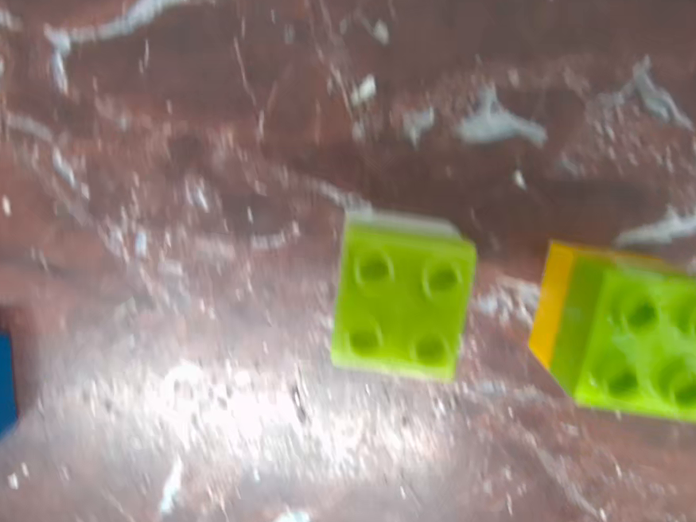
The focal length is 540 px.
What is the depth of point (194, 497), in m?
0.19
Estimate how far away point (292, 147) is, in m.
0.16
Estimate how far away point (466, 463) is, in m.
0.18
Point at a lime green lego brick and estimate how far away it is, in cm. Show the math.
Pixel: (645, 329)
Endpoints: (625, 411), (658, 271)
Apparent span = sqrt((658 - 625)^2 + (411 - 271)^2) = 144 px
Actual span ≈ 3.3 cm
Depth = focal length * actual span / apparent span = 540 * 3.3 / 144 = 12.4 cm
